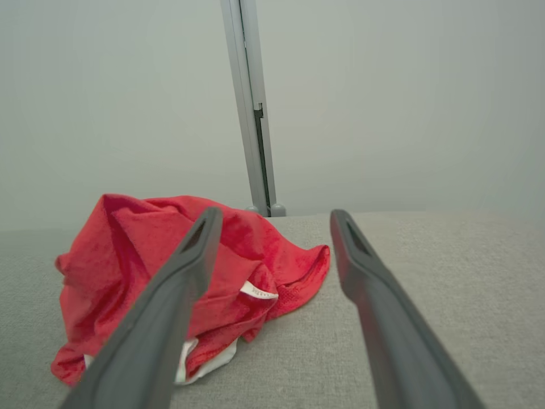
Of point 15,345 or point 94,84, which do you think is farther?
point 94,84

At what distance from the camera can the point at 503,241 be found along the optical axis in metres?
0.320

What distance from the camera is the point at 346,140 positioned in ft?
2.054

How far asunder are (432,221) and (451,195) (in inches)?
13.68

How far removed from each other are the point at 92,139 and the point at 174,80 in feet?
0.914

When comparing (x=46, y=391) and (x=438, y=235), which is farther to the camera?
(x=438, y=235)

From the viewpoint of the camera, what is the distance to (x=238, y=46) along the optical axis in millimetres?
570

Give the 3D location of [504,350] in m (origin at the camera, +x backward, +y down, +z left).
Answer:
(-0.200, 0.111, -0.176)

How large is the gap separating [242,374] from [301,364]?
45 mm

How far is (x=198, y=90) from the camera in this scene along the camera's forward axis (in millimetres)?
615

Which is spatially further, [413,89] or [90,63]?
[90,63]

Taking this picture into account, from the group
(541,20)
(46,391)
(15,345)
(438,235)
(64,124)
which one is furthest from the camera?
(64,124)

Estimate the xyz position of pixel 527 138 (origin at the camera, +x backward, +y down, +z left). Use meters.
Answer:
(-0.569, -0.142, -0.553)

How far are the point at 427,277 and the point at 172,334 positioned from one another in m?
0.279

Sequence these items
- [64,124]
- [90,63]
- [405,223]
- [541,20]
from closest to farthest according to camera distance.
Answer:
[405,223] → [541,20] → [90,63] → [64,124]

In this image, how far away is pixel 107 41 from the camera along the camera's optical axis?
0.594 metres

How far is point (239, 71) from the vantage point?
592 mm

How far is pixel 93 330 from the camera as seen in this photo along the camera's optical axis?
0.181 metres

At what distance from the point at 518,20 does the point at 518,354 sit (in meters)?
0.606

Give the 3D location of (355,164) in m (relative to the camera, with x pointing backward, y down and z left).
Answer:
(-0.649, -0.096, -0.195)

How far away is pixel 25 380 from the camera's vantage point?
217 mm

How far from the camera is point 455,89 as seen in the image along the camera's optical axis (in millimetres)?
550

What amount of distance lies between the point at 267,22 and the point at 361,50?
0.196 m
